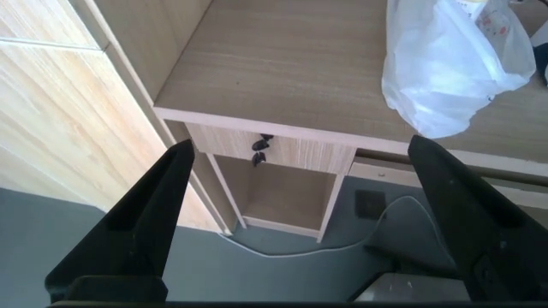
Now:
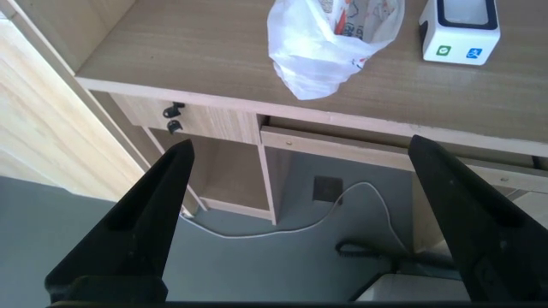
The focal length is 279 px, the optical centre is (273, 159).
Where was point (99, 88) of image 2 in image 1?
[177, 118]
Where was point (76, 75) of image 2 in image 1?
[155, 105]
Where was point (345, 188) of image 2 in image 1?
[388, 202]
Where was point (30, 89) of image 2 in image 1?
[98, 119]
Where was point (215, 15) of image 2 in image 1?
[296, 34]
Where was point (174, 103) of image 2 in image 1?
[262, 135]
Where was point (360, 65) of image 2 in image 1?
[492, 98]
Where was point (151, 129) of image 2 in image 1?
[216, 156]
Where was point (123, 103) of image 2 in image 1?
[197, 132]
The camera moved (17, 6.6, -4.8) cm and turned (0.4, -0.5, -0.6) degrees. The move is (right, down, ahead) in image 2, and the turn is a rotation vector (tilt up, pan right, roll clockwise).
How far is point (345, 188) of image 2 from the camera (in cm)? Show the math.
In image 1: (388, 202)
Lens distortion: small
Corrected for the turn = (388, 202) rotated by (-0.4, 0.5, 0.6) degrees = (391, 205)
Parallax in x = 391 − 345 = 46 px
Pixels from centre = 391 − 273 = 118 px
Depth = (focal length × move right − pixels from centre × move ahead) ÷ parallax = (279 × 17 − 118 × (-4.8)) ÷ 46 = (4743 − (-566.4)) ÷ 46 = 5309.4 ÷ 46 = 115.4 cm
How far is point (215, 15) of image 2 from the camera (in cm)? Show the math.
In image 1: (296, 34)
Lens distortion: small
Corrected for the turn = (296, 34) rotated by (-0.4, 0.5, 0.6) degrees = (300, 36)
Parallax in x = 300 − 215 = 85 px
Pixels from centre = 300 − 273 = 27 px
Depth = (focal length × move right − pixels from centre × move ahead) ÷ parallax = (279 × 17 − 27 × (-4.8)) ÷ 85 = (4743 − (-129.6)) ÷ 85 = 4872.6 ÷ 85 = 57.3 cm
